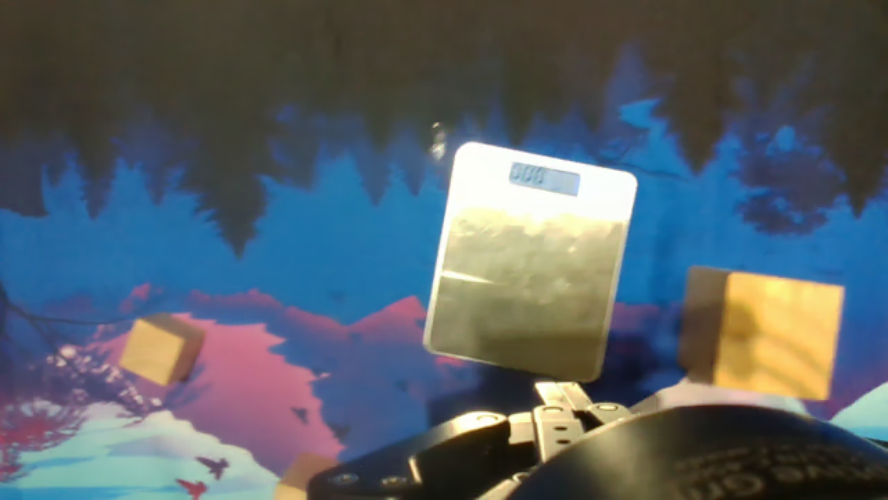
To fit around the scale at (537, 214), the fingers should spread 106 millimeters.
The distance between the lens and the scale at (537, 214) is 368 millimeters.
